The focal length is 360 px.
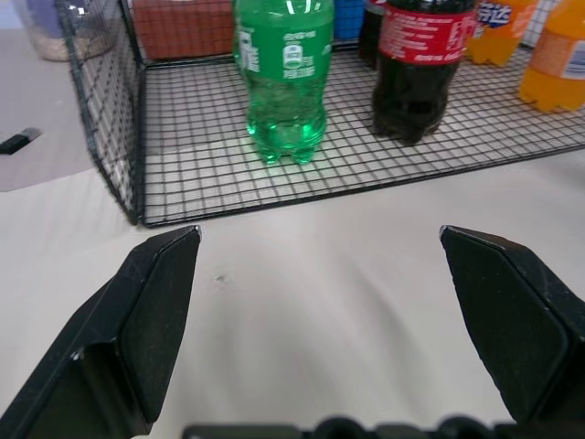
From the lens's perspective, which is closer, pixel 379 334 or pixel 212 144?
pixel 379 334

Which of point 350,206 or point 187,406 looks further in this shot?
point 350,206

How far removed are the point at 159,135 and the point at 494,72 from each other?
0.384 metres

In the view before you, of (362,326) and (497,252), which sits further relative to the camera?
(362,326)

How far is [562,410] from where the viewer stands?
0.062m

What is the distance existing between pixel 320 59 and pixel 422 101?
0.296ft

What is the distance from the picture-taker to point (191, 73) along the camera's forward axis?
0.408m

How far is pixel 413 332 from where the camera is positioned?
18.6 centimetres

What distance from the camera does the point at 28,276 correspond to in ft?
0.689

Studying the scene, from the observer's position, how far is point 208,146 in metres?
0.305

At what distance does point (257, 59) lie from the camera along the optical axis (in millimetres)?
226

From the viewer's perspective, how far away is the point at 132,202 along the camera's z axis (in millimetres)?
244

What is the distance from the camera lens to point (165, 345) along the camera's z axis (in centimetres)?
7.6

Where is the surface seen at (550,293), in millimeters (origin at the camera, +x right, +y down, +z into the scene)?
(47, 13, 65)

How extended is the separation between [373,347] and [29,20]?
1.567ft

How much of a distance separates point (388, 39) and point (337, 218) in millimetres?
134

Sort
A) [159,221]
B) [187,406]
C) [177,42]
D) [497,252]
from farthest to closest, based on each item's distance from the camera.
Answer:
[177,42], [159,221], [187,406], [497,252]

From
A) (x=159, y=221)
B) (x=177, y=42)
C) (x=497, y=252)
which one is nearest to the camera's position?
(x=497, y=252)

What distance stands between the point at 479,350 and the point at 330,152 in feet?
0.772

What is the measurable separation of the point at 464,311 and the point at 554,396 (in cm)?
3.1

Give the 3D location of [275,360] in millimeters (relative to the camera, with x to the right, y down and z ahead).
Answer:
(-8, 68, 174)

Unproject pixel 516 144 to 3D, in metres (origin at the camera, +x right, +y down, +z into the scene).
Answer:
(0.196, -0.067, 0.312)

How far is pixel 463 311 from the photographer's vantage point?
94 millimetres
